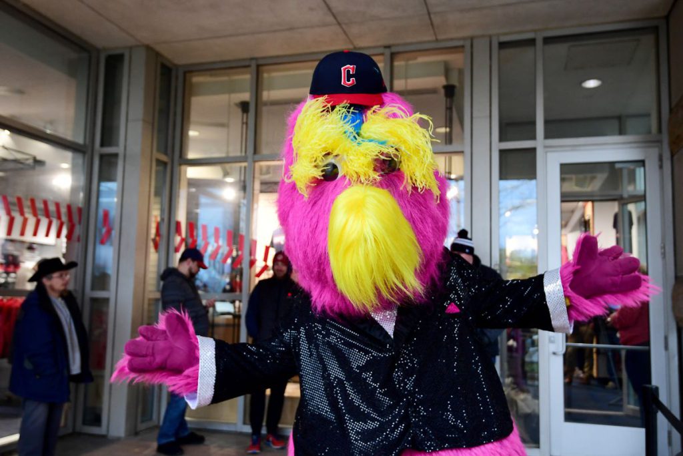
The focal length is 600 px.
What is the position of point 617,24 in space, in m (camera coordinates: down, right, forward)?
(-1.68, 2.29, 4.94)

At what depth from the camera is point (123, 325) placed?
5.38 meters

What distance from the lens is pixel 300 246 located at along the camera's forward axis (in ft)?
5.67

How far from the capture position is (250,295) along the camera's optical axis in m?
5.35

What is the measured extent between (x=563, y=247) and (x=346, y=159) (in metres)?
3.73

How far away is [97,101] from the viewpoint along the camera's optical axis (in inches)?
223

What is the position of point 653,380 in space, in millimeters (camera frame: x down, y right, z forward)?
(1190, 2429, 4648)

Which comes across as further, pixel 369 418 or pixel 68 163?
pixel 68 163

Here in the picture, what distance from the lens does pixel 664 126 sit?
476 cm

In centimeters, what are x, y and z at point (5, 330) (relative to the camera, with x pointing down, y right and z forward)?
(78, -256, 454)

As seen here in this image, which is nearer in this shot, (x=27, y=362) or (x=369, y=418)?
(x=369, y=418)

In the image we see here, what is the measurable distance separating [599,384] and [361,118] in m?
3.92

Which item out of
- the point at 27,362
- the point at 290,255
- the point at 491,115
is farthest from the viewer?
the point at 491,115

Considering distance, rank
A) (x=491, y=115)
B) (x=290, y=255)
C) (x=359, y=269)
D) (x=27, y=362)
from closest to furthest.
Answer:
(x=359, y=269) < (x=290, y=255) < (x=27, y=362) < (x=491, y=115)

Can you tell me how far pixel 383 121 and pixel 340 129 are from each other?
0.42 ft

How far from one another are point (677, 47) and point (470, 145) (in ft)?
5.58

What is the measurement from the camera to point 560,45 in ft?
16.9

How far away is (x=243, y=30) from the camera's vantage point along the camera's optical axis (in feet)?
17.2

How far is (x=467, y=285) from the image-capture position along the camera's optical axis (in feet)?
5.87

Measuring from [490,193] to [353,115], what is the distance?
3.49 meters

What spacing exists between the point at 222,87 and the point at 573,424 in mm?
4476

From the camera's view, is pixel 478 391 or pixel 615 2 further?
pixel 615 2

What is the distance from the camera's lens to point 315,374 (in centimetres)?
172
